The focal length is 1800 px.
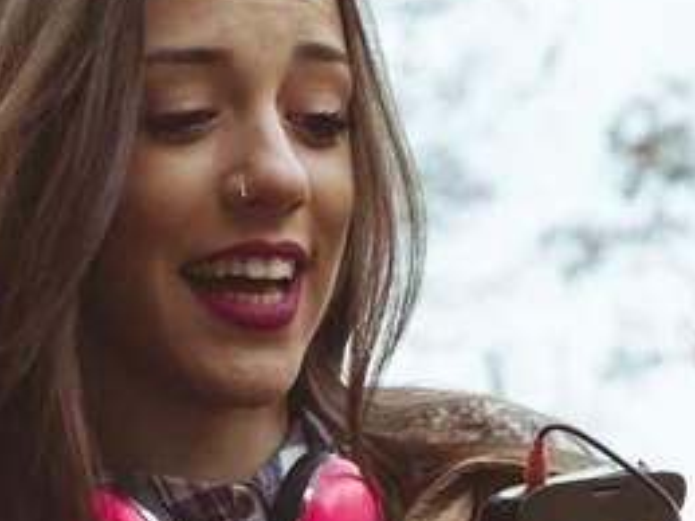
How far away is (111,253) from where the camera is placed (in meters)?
2.48

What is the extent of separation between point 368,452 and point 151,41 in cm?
70

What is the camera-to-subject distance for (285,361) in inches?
98.3

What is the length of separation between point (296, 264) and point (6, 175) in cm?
41

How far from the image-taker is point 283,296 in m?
2.50

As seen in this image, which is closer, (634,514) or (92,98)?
(634,514)

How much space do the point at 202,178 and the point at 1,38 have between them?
37 cm

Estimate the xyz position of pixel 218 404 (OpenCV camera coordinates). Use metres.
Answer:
(-0.18, 0.20, 2.50)

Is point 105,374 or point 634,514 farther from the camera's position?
point 105,374

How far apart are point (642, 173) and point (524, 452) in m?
14.0

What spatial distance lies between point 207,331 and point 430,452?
444mm

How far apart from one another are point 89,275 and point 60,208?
0.51 feet

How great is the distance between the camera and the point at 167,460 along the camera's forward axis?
254 centimetres

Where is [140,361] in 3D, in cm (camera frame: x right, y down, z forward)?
(-29, 14, 254)

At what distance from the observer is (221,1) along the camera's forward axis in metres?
2.52

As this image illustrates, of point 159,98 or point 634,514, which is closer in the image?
point 634,514

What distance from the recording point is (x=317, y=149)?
8.40ft

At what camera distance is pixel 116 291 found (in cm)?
249

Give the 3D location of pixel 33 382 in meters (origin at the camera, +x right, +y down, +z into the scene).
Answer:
(-0.42, 0.16, 2.41)

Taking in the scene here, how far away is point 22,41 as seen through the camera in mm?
2524

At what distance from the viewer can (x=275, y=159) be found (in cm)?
243
